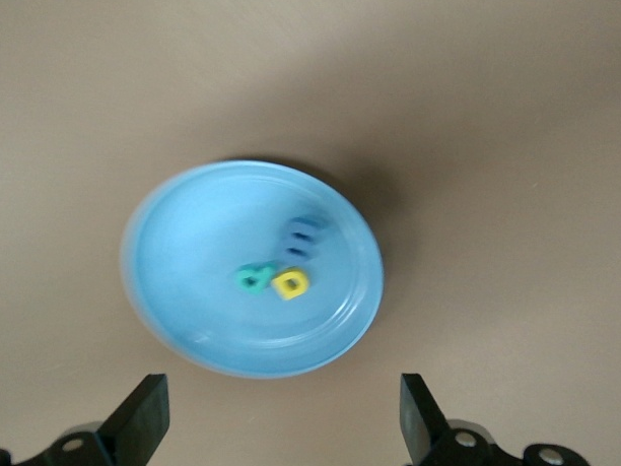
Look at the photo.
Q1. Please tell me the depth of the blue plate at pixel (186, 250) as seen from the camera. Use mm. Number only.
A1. 319

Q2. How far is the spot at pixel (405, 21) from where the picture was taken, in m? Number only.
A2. 0.250

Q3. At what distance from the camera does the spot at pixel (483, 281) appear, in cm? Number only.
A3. 33.2

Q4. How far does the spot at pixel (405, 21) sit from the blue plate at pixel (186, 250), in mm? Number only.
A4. 231

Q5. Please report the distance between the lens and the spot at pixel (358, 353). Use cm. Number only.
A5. 37.0

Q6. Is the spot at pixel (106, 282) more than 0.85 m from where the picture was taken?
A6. No

